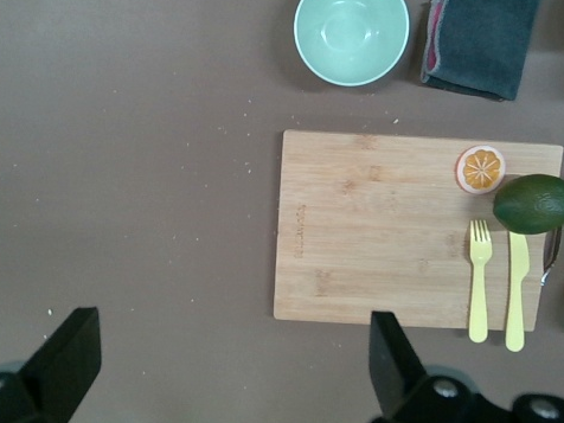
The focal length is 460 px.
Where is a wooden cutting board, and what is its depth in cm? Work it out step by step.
Location: (385, 237)
Endpoints: (412, 326), (422, 138)
Size in the image = √((422 − 412)² + (326 − 138)²) = 188 px
Real size ≈ 23.7 cm
Depth = focal length × real size ÷ size in the image = 460 × 23.7 ÷ 188 = 58.0 cm
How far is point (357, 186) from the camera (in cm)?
54.3
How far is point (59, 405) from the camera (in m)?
0.121
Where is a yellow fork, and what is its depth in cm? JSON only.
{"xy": [476, 279], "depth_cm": 55.5}
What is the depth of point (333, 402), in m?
0.605
